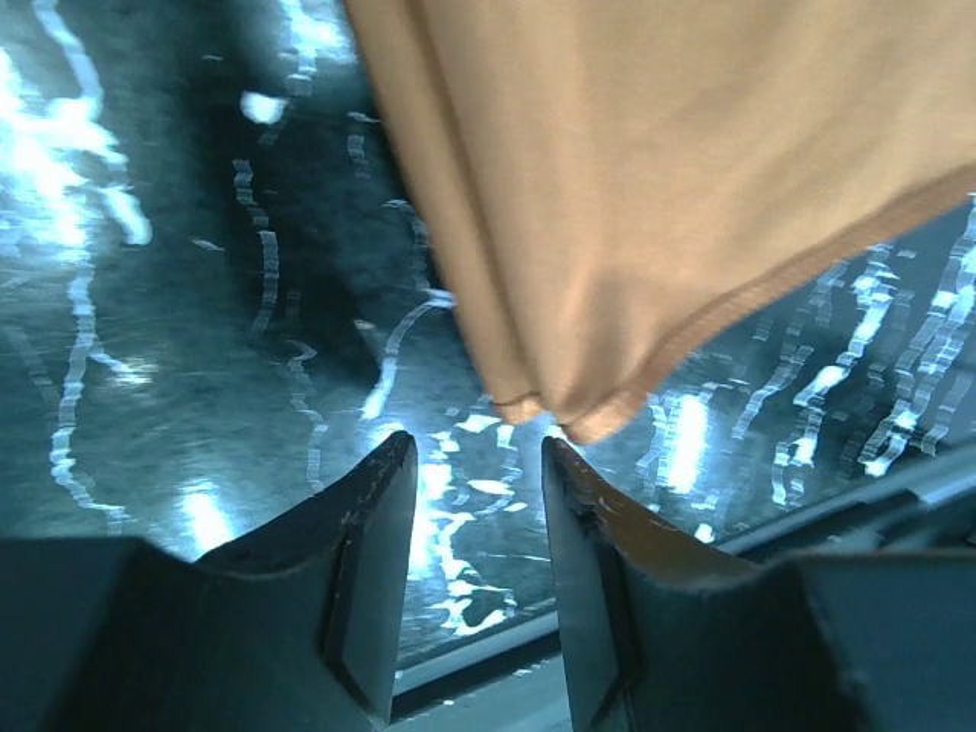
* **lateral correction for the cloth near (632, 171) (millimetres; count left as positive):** -36
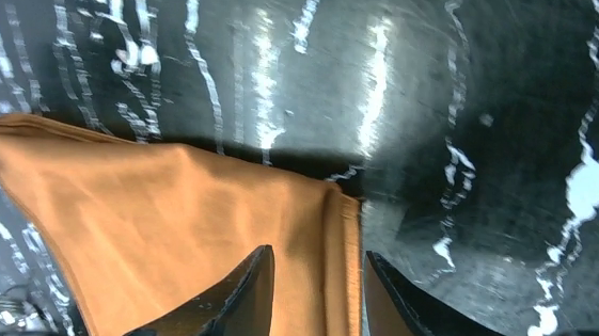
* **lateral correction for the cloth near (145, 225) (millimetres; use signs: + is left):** 93
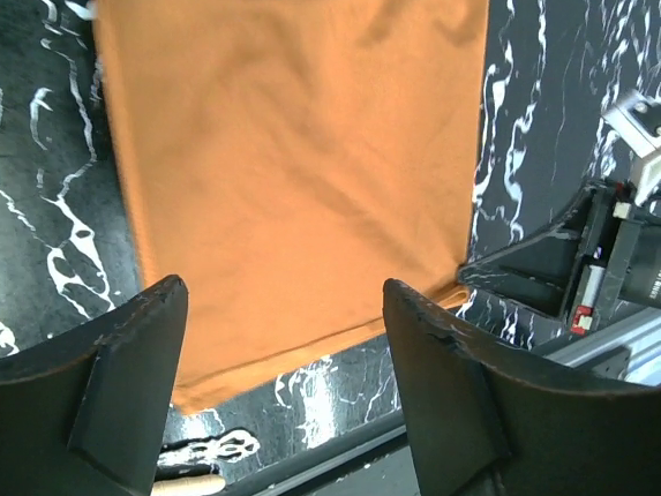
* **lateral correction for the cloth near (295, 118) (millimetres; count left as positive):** -2
